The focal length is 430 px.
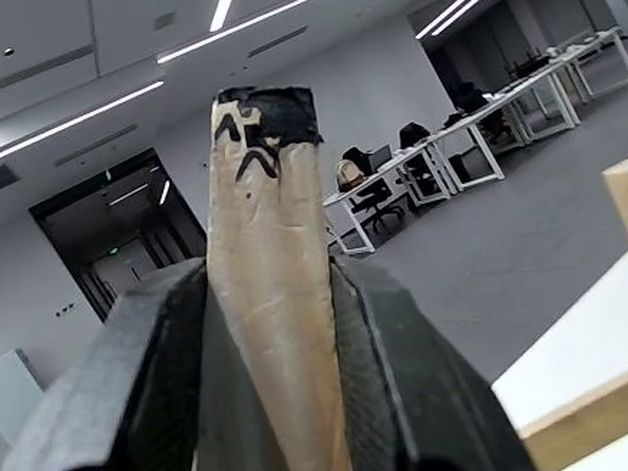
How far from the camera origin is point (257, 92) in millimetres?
106

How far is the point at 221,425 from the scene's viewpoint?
8.0 centimetres

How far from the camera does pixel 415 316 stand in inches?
2.73

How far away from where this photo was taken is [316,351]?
8.2cm

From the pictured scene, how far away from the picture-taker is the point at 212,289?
0.288ft

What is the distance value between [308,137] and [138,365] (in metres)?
0.062

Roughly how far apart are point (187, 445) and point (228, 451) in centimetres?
1.0

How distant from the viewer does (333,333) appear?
0.271 feet

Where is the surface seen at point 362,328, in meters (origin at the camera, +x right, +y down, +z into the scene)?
(0.008, 0.015, 0.069)

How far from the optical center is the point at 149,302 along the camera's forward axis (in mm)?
73

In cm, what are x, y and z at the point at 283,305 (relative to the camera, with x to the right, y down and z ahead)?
(-0.6, 1.3, 8.2)

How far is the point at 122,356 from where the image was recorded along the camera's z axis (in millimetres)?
60

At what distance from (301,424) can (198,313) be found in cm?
2.9

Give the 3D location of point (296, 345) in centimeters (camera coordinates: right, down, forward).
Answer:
(-0.4, 2.1, 8.1)

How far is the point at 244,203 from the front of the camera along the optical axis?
3.58 inches
